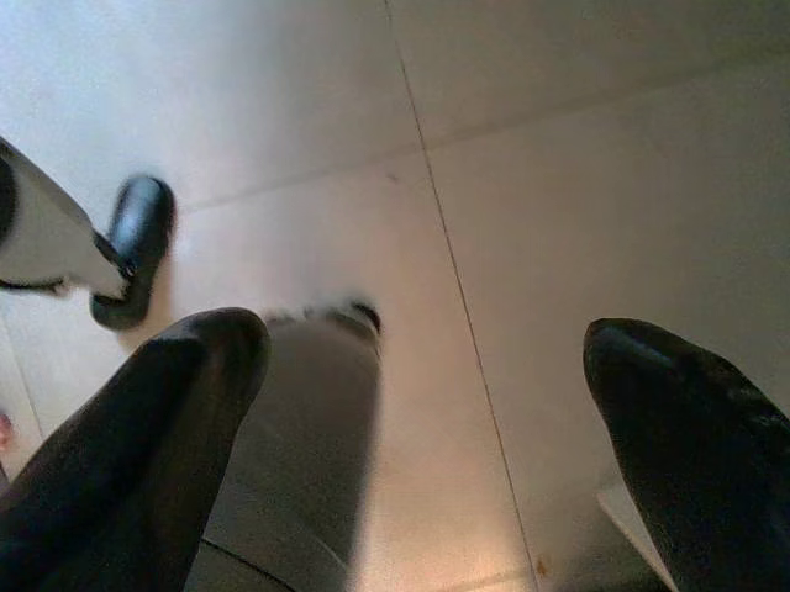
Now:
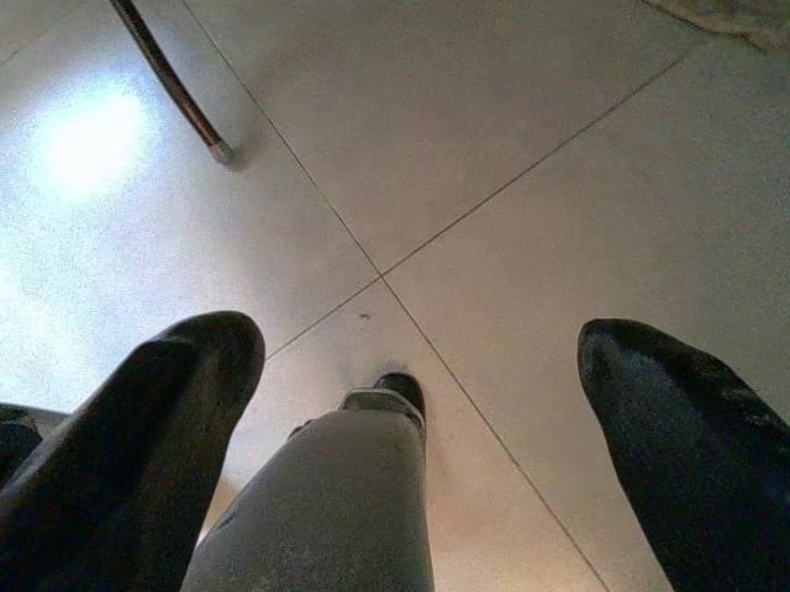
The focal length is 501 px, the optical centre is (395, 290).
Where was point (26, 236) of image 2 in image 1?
out of view
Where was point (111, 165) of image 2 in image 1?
out of view
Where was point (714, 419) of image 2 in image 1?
on the gripper
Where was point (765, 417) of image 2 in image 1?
on the gripper
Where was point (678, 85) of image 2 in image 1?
out of view
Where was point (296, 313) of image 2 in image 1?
[327, 153]
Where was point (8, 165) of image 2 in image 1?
out of view
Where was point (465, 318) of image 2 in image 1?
[490, 217]
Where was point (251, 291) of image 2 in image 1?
[288, 114]
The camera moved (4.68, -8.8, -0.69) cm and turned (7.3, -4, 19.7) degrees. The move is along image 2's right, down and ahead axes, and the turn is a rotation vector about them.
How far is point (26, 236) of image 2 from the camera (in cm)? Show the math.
In image 1: out of view, so can't triangulate
Depth by eye ≈ 68.7 cm
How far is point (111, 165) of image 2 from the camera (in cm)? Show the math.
In image 1: out of view, so can't triangulate
Depth by eye ≈ 67.3 cm
